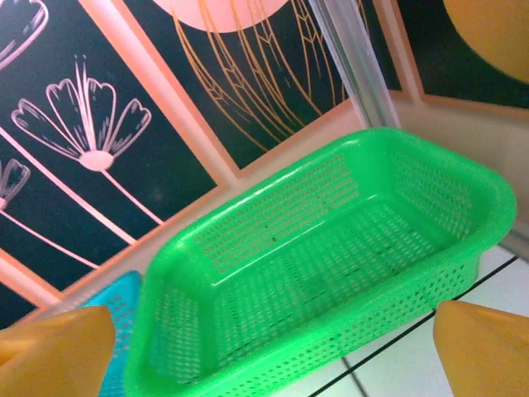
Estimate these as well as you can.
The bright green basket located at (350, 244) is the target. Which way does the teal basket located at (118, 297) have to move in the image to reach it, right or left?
right

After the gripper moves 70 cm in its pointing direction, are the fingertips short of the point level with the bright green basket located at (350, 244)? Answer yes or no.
No.

